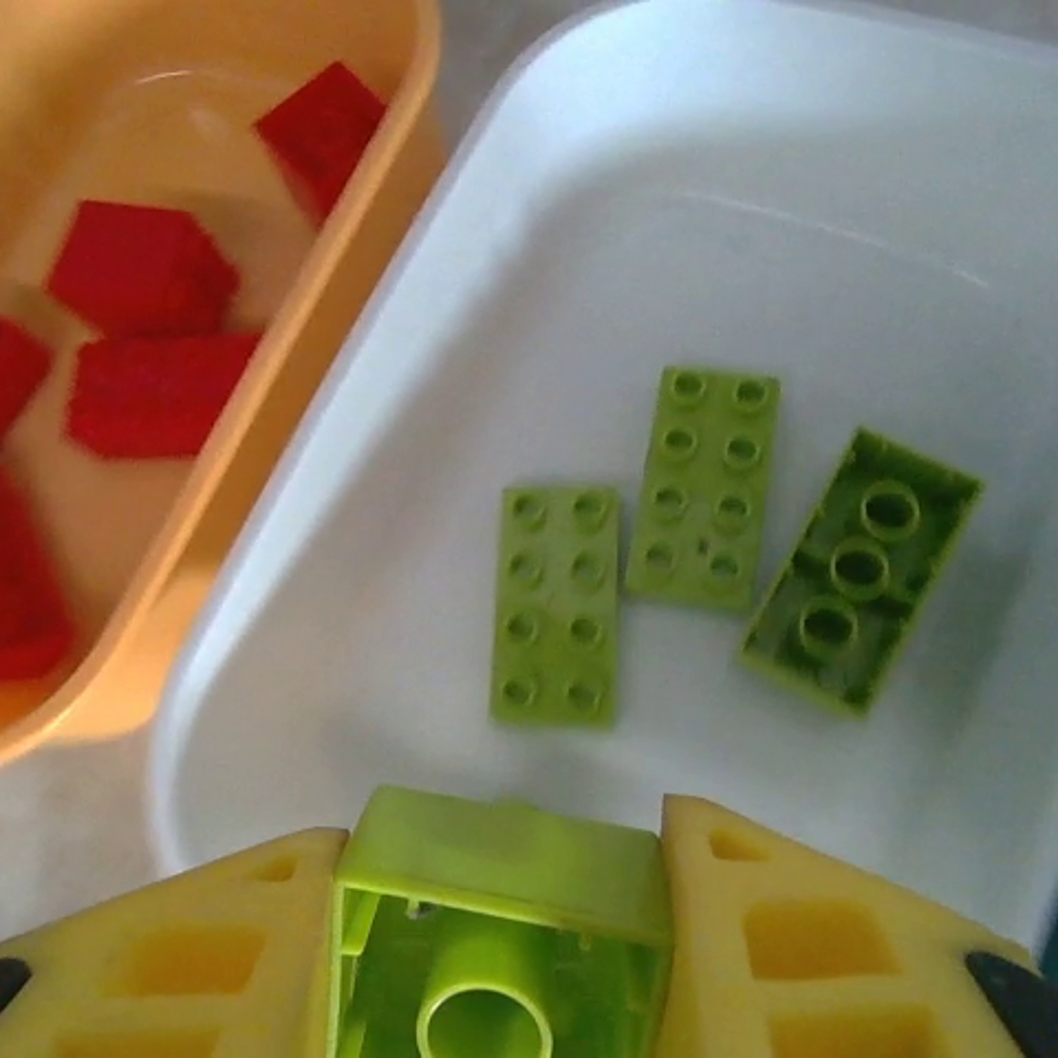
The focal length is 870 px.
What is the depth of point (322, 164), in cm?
23.8
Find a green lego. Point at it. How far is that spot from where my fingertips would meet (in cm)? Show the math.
Where the fingertips would meet: pixel (471, 866), depth ≈ 9.3 cm
Green lego: pixel (829, 629), depth ≈ 20.1 cm
Forward = object depth − fingertip depth = 20.1 − 9.3 = 10.8 cm
Right of the fingertips ≈ 8.4 cm
Down from the fingertips ≈ -1.4 cm
Total distance = √(forward² + right² + down²) = √(10.8² + 8.4² + (-1.4)²) = 13.8 cm
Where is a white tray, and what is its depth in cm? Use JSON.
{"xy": [898, 214], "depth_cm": 23.1}
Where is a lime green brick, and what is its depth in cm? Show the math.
Location: (697, 538)
Edges: (687, 602), (720, 372)
Size in the image = √((720 − 687)² + (602 − 372)²) = 232 px
Actual size ≈ 6.2 cm
Depth = focal length × actual size ÷ size in the image = 870 × 6.2 ÷ 232 = 23.2 cm
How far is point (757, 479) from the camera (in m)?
0.22
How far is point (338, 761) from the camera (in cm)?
23.1
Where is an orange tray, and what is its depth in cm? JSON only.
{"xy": [12, 111], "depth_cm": 28.1}
